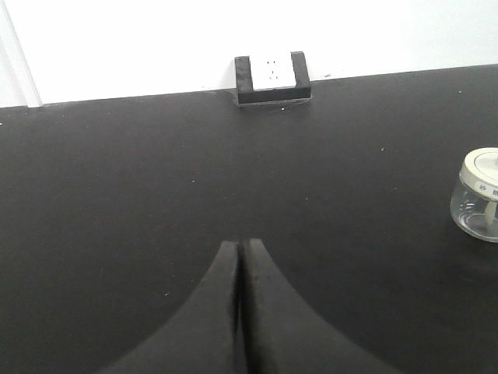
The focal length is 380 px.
Should the end effector go left or right so it's aligned with the jar?
1. right 2. left
1

What is the forward (approach-axis) distance from the jaw tips to the jar?
1. 27 inches 2. 16 inches 3. 10 inches
3

